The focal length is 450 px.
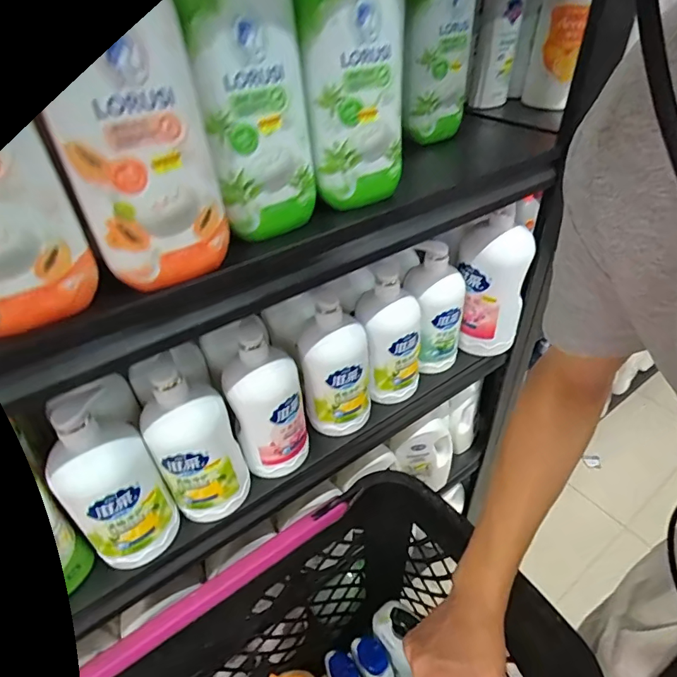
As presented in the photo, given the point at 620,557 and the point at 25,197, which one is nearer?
the point at 25,197

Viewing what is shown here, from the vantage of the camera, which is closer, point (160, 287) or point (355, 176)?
point (160, 287)

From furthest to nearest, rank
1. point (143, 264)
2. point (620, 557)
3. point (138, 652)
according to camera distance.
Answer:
point (620, 557) → point (138, 652) → point (143, 264)

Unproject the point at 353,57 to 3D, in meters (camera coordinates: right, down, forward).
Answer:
(0.014, -0.245, 0.393)

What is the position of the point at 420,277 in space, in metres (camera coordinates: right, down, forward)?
(0.122, -0.091, 0.670)

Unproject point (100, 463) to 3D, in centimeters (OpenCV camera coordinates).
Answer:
(-23.9, 12.6, 45.2)

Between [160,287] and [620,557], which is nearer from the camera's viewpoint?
[160,287]

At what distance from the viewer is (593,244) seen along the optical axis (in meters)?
0.271

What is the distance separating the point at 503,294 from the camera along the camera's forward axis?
0.696 m

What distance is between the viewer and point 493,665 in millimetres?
434

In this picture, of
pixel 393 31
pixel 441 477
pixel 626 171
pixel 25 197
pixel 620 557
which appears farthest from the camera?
pixel 620 557

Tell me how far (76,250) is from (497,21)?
0.662m

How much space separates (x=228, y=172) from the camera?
1.235 ft

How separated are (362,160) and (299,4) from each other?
137 millimetres

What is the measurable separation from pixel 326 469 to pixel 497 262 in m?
0.400

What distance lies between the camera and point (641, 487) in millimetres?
1471

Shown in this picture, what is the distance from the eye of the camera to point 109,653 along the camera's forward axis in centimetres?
50.1

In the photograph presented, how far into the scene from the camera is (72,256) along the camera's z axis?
1.073ft

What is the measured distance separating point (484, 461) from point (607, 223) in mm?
848

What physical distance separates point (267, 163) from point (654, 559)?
1.923 feet

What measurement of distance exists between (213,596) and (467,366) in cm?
50.9

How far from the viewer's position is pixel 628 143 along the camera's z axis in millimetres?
215

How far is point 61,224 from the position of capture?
0.318m
